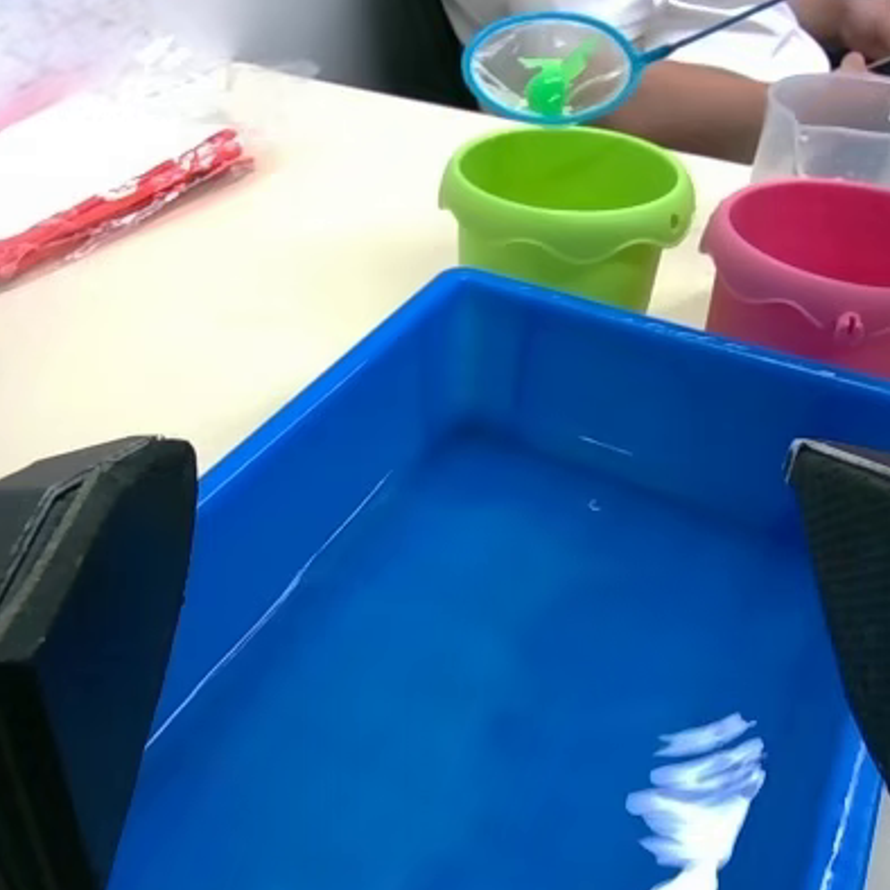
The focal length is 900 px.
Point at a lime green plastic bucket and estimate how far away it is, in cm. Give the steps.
Position in the image: (536, 224)
Endpoints: (445, 173), (683, 237)
Size in the image = √((683 - 445)² + (237 - 173)²) = 246 px
True size ≈ 10.6 cm
Distance = focal length × true size / size in the image = 900 × 10.6 / 246 = 38.8 cm
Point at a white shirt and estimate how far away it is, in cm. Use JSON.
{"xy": [656, 10], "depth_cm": 89.6}
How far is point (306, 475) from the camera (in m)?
0.29
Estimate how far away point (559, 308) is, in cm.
33.9
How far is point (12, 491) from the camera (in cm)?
7.1
